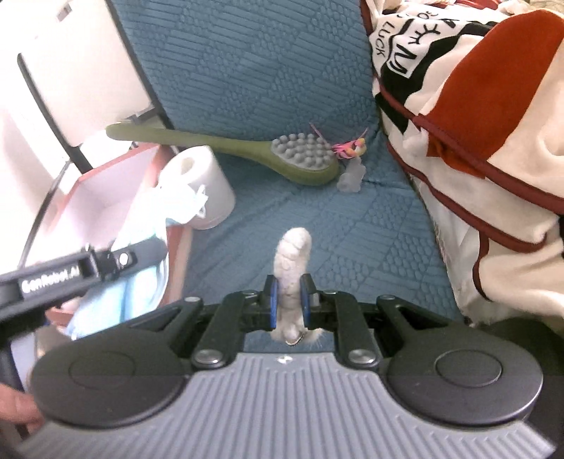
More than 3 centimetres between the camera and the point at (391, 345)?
Yep
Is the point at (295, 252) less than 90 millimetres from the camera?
Nope
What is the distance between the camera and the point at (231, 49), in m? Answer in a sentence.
The point at (231, 49) has a depth from the camera of 0.330 metres.
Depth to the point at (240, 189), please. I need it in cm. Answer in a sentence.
Relative to the camera, the point at (240, 189) sits at a depth of 46.2 centimetres.
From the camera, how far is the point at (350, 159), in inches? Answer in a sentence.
The range from the camera to the point at (350, 159) is 16.3 inches.
